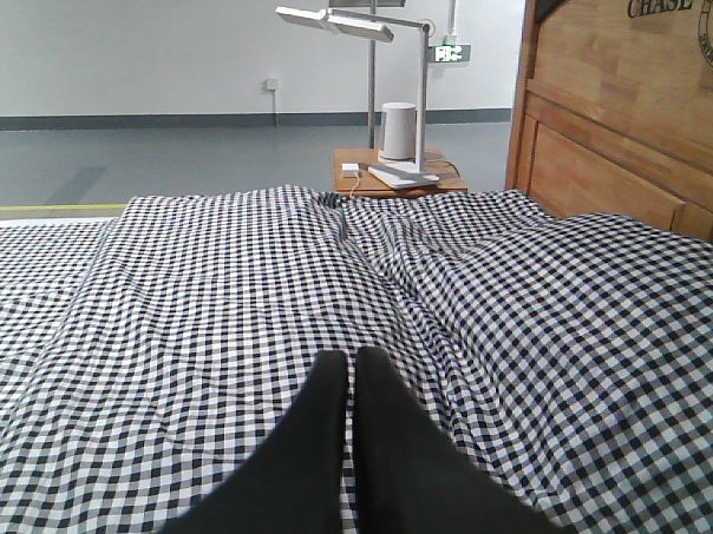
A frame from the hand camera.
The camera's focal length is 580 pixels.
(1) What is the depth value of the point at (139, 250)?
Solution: 114.1 cm
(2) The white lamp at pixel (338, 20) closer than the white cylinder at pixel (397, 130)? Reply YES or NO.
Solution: YES
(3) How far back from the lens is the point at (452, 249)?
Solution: 110.9 cm
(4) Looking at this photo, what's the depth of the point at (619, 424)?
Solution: 62.3 cm
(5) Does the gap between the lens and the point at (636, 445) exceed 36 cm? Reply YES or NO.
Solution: YES
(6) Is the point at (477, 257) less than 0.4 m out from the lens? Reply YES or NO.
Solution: NO
